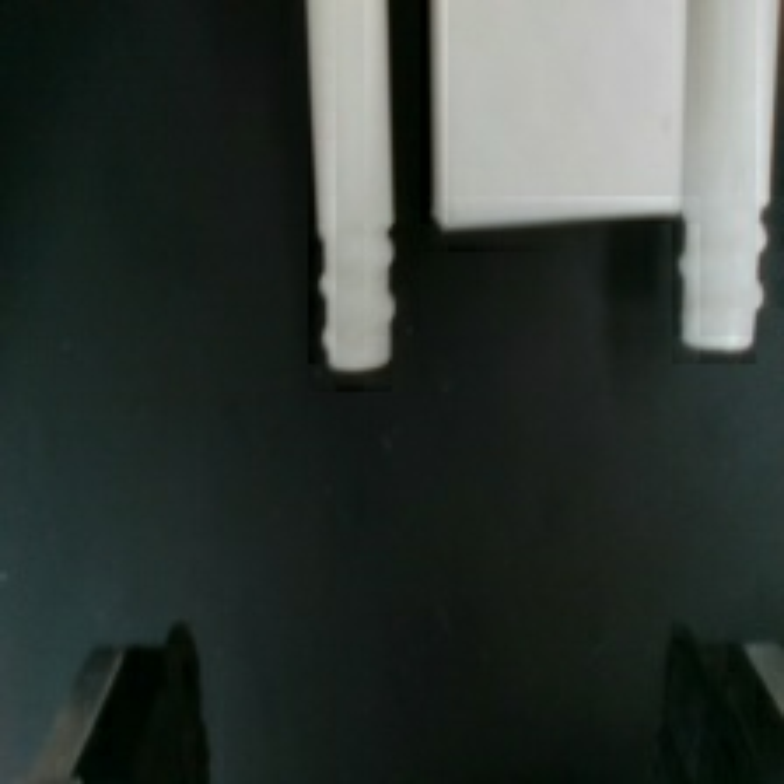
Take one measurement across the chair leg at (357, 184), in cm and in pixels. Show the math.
Actual size: about 1.4 cm
Edge pixels: (315, 186), (388, 183)
Apparent size = sqrt((388 - 315)^2 + (186 - 183)^2) = 73 px
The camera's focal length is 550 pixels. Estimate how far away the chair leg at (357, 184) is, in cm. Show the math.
Depth = focal length * actual size / apparent size = 550 * 1.4 / 73 = 10.5 cm
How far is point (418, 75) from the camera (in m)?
0.118
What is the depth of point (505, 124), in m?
0.093
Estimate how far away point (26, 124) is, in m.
0.120
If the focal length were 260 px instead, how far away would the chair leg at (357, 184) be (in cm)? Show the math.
Depth = focal length * actual size / apparent size = 260 * 1.4 / 73 = 5.0 cm
